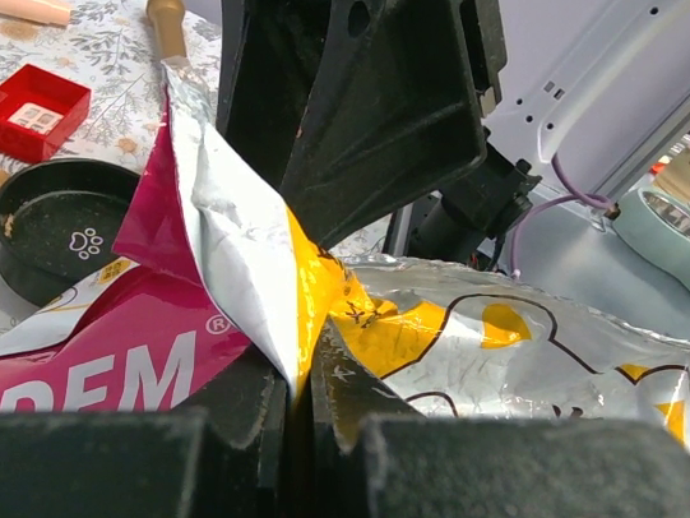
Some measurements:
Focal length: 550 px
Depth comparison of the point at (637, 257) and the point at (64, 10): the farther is the point at (637, 257).
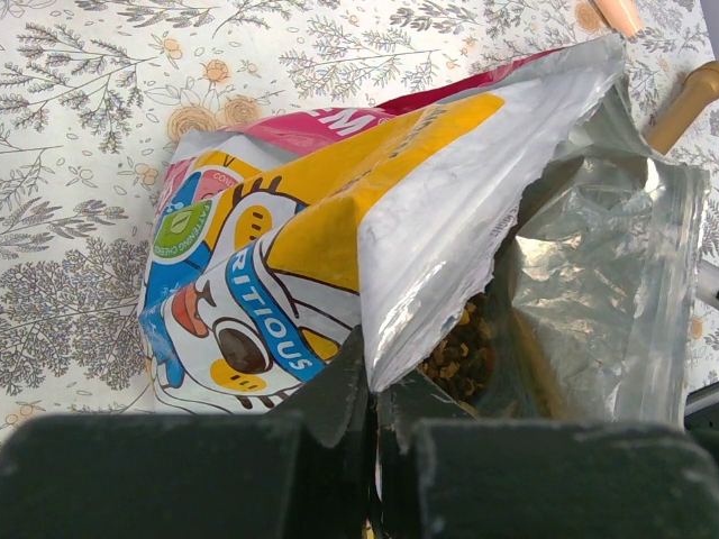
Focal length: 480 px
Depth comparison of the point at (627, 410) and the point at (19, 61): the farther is the point at (19, 61).
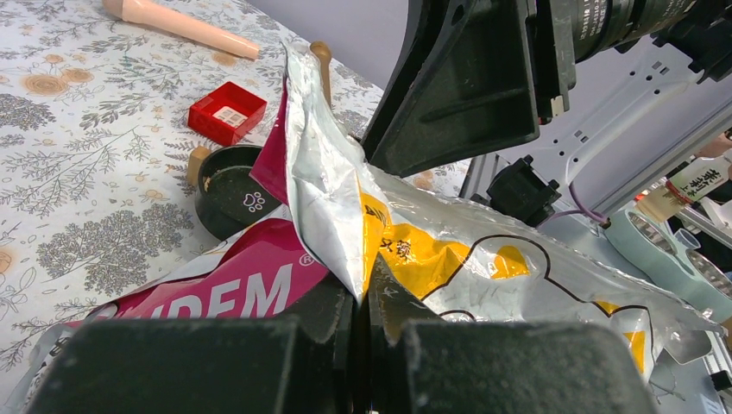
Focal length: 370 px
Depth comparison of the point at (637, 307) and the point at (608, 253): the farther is the point at (608, 253).
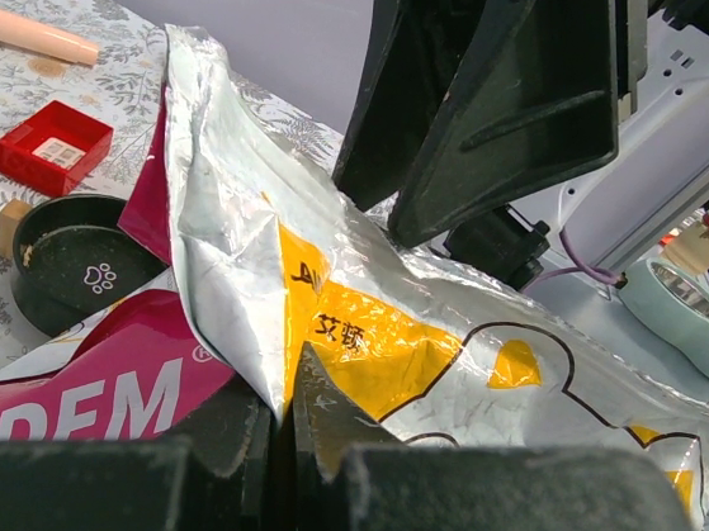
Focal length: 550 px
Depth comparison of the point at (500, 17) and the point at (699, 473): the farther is the point at (699, 473).
